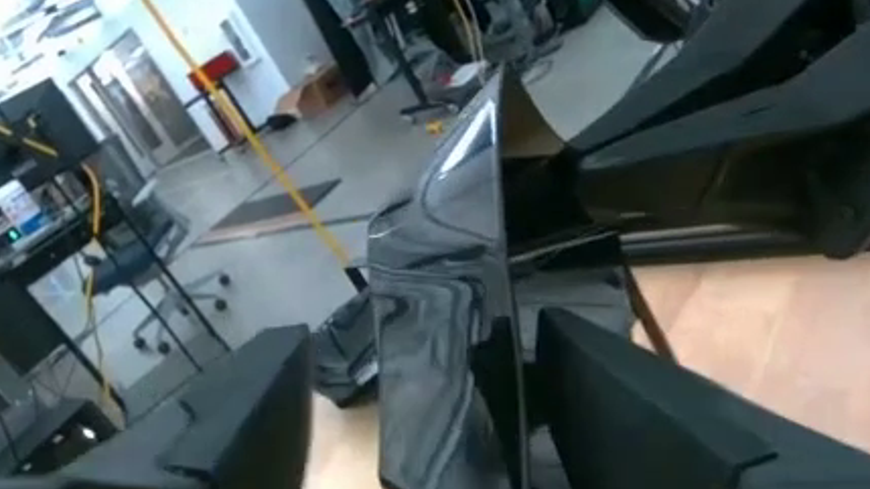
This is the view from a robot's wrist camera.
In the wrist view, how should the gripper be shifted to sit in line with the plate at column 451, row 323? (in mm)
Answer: 5 mm right, 3 mm up.
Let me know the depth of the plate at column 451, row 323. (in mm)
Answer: ~106 mm.
